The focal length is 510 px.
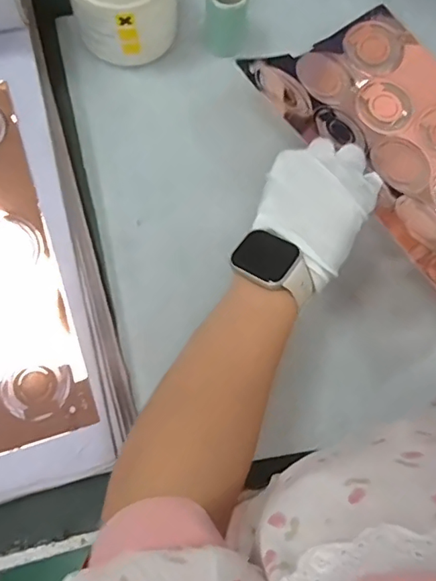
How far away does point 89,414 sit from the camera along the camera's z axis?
0.398 meters

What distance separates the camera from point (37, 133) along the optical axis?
1.444 ft

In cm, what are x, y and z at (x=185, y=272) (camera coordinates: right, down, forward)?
(-2.9, -1.7, 45.6)

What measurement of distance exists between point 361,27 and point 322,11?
0.043 meters

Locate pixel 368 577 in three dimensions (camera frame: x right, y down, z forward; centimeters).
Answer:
(5.0, 9.5, 17.3)

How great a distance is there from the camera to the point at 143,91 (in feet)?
1.604

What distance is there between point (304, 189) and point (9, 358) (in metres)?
0.266

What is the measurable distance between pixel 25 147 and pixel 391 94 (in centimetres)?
34.9

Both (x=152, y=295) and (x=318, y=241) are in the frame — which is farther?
(x=152, y=295)

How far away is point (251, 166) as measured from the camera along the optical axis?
46.8cm

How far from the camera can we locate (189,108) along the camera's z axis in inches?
19.00

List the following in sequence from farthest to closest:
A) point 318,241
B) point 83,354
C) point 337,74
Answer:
point 337,74, point 83,354, point 318,241

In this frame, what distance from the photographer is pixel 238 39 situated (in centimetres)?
49.4

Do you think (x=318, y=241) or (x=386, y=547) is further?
(x=318, y=241)

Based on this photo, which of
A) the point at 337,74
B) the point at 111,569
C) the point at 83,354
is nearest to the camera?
the point at 111,569

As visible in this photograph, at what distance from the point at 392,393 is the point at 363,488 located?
0.826ft

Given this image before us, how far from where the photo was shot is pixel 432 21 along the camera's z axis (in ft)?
1.760

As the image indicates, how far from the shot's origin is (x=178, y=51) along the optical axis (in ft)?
1.622

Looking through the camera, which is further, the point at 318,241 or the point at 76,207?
the point at 76,207

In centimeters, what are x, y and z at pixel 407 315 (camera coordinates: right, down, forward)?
(16.5, 2.1, 45.1)

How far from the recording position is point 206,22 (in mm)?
493

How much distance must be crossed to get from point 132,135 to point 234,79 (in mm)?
109

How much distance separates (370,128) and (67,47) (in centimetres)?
30.3
